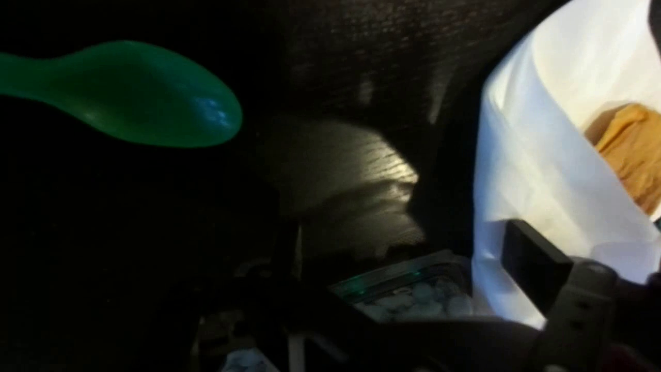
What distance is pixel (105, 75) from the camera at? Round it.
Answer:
About 11 cm
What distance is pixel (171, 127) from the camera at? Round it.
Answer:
About 12 cm
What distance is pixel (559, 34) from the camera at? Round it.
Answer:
About 15 cm
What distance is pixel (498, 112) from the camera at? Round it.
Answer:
About 15 cm
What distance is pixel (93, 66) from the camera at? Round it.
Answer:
About 11 cm
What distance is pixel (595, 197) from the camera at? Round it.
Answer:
About 17 cm
